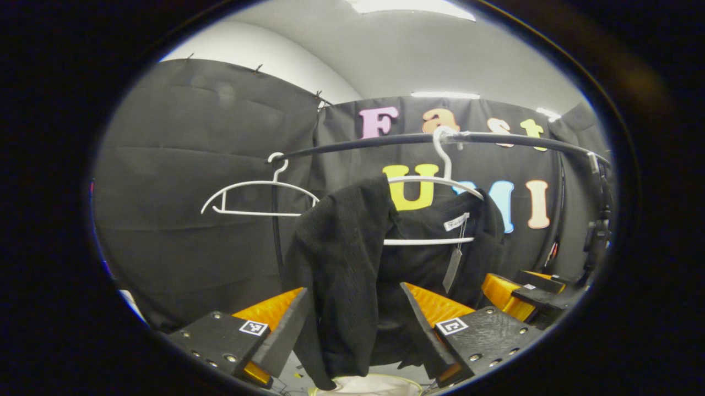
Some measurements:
From the lens, the black rail at (385, 142) is about 29 cm away.
The distance from the camera to the black garment at (341, 258) comes out to 18 cm.
Of the spot at (426, 267) and the spot at (299, 206), nearest the camera position is the spot at (426, 267).
The additional distance from the camera to the spot at (477, 92), beyond the spot at (398, 233), is 156 cm.
Of the pair the spot at (419, 268) and the spot at (275, 323), the one farther out is the spot at (419, 268).
The depth of the spot at (372, 75) is 206 cm.
The straight-line distance between the spot at (372, 75) and the black rail at (385, 142) is 276 cm.
